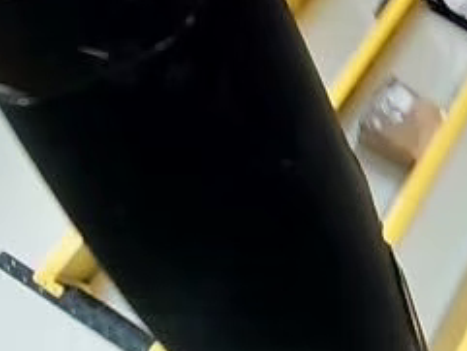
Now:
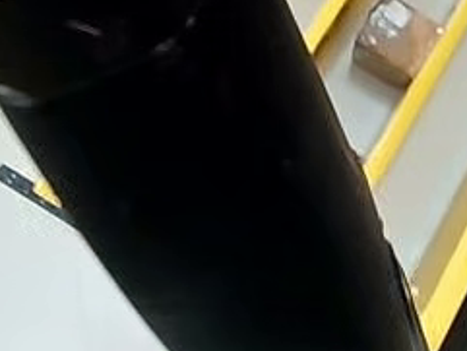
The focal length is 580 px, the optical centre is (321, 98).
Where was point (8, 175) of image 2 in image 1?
[8, 262]
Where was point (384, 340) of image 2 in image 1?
on the gripper
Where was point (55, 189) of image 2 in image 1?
on the gripper
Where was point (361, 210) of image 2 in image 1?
on the gripper
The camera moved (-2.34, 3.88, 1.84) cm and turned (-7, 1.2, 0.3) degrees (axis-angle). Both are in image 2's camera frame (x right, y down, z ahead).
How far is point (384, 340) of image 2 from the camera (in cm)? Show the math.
In image 1: it moves with the camera, so can't triangulate
Depth ≈ 9.3 cm
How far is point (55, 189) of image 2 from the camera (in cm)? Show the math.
In image 1: it moves with the camera, so can't triangulate
Depth ≈ 7.2 cm
